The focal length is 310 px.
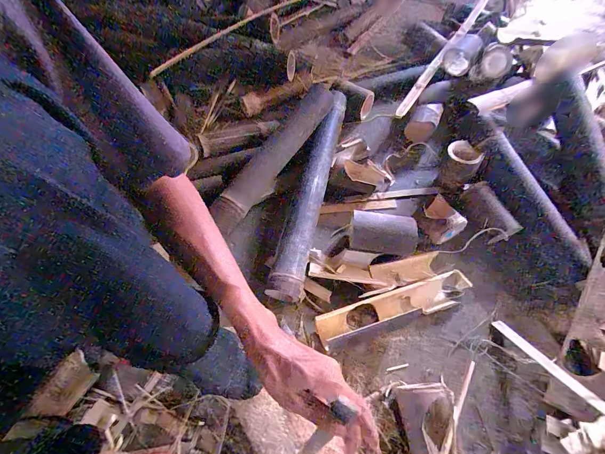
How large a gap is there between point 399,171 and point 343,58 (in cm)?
52.4

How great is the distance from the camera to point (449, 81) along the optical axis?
909 millimetres

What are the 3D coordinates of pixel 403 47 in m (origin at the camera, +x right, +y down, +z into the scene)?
(0.342, -0.605, 1.029)

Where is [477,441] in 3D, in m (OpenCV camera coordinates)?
(0.281, 0.345, 0.491)

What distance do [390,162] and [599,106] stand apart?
665 mm

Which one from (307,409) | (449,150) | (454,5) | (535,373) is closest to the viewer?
(307,409)

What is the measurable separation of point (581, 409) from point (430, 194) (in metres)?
0.460

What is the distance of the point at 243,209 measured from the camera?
638mm

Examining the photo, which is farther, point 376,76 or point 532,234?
point 376,76

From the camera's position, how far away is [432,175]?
744mm

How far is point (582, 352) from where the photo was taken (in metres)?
0.547

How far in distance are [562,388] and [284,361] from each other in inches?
20.27

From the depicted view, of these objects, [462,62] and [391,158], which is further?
[462,62]

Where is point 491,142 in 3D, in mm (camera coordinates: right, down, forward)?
(415, -184, 671)

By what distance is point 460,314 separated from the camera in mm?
593

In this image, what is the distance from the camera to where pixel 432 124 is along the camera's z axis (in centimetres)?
77.5

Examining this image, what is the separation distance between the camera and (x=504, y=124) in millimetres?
748

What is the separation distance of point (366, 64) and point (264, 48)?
0.416 m

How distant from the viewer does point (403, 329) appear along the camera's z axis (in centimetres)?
58.2

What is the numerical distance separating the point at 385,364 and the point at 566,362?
0.327 meters

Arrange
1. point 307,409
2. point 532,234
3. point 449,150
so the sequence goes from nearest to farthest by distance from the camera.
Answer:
point 307,409 < point 532,234 < point 449,150

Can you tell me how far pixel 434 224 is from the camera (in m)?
0.635

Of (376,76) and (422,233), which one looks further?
(376,76)
